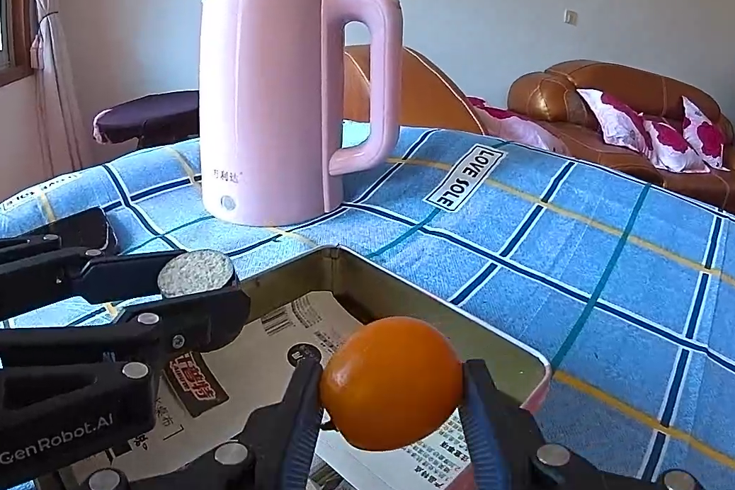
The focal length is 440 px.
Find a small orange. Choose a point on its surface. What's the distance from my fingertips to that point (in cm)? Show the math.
Where the fingertips would meet: at (391, 377), depth: about 12.9 cm
Small orange: at (391, 382), depth: about 10.3 cm
Ahead = object depth - fingertip depth = 10.3 - 12.9 = -2.6 cm
Right of the fingertips: about 0.0 cm
Down from the fingertips: about -0.6 cm
Total distance = sqrt(ahead^2 + right^2 + down^2) = sqrt((-2.6)^2 + 0.0^2 + (-0.6)^2) = 2.7 cm
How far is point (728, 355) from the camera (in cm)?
22.5
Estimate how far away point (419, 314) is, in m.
0.227
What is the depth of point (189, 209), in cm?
38.0
